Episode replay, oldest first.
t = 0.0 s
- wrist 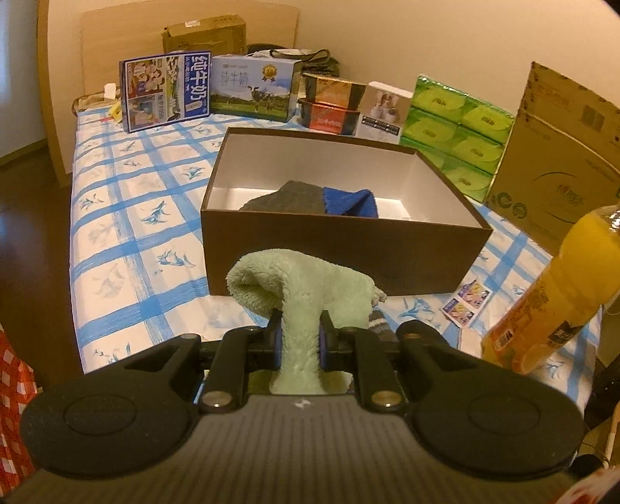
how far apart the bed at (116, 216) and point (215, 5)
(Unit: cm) around 150.5 centimetres
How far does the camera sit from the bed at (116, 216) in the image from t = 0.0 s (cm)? around 40.0 centimetres
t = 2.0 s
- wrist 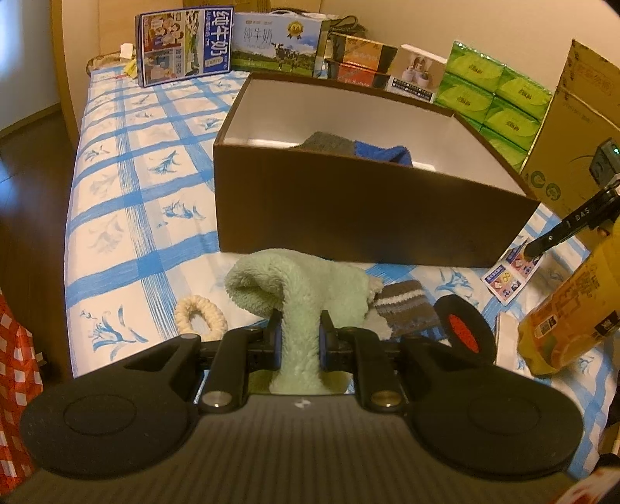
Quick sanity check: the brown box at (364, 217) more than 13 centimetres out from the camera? yes
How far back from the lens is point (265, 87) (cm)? around 37.7 centimetres
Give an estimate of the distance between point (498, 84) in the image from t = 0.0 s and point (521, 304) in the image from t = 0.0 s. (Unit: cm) around 109.4 centimetres
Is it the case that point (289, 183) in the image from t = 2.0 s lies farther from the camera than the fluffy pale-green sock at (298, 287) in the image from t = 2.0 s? yes
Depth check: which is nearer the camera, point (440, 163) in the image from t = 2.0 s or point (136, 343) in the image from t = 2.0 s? point (136, 343) in the image from t = 2.0 s
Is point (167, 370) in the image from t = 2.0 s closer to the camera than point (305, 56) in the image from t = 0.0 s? yes
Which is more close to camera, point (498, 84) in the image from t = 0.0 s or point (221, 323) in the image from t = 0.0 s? point (221, 323) in the image from t = 0.0 s
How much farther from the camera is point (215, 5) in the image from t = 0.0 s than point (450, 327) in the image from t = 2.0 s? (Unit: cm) 90.8 centimetres
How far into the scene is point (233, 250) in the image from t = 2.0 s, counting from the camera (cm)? around 28.0 centimetres
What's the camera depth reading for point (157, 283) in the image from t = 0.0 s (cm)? around 32.0 centimetres
